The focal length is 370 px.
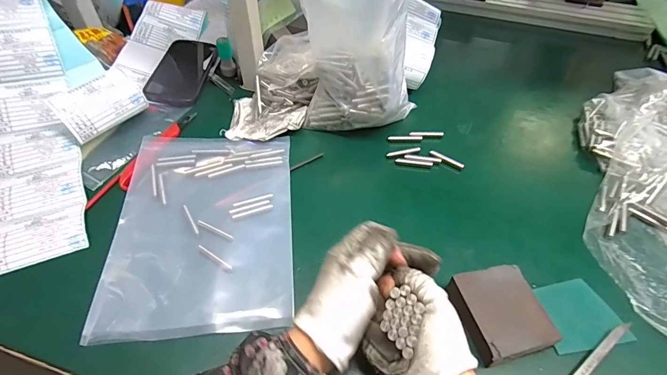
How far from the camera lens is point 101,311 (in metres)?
0.357

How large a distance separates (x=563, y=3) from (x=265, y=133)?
2.434 feet

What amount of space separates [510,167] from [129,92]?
0.529 m

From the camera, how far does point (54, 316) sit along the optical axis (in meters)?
0.358

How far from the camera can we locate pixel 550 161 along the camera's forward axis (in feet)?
1.696

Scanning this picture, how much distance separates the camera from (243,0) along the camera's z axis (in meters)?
0.500

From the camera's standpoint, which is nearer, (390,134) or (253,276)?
(253,276)

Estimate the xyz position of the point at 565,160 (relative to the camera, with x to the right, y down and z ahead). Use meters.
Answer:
(0.328, -0.038, 0.526)

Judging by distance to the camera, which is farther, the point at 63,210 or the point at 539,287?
the point at 63,210

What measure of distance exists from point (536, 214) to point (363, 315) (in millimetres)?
285

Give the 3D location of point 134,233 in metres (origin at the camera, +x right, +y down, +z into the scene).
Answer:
(-0.220, 0.051, 0.411)

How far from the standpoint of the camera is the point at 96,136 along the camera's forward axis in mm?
502

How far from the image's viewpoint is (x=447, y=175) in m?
0.494

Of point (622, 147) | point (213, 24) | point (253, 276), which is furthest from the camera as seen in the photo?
point (213, 24)

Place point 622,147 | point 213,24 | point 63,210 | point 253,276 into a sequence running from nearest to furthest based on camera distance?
1. point 253,276
2. point 63,210
3. point 622,147
4. point 213,24

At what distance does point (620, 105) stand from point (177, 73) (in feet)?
2.727

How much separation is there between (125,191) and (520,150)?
531 mm

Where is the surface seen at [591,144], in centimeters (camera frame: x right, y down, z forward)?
(36.3, -6.0, 52.2)

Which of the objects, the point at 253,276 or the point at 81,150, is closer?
the point at 253,276

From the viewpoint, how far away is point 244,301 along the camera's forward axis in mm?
367

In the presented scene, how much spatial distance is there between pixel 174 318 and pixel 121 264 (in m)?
0.090

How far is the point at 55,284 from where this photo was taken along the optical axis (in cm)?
37.8

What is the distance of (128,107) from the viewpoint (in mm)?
513
